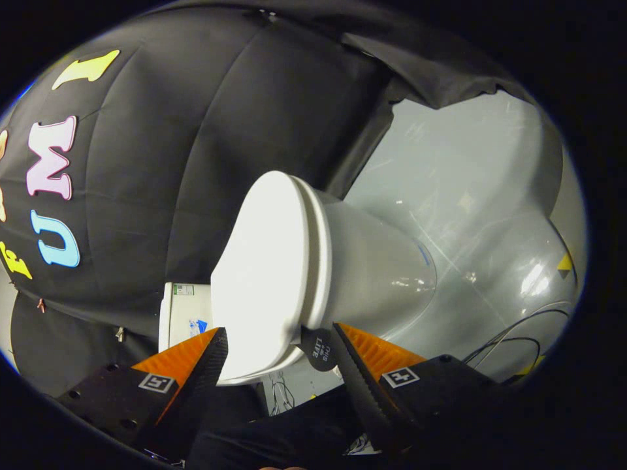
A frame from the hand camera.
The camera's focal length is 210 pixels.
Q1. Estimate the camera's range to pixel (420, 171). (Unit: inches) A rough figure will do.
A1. 16in

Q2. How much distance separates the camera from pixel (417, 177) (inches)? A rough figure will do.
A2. 16in

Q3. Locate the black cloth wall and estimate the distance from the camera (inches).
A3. (168, 162), 19in

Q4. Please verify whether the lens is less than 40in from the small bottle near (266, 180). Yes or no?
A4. not found

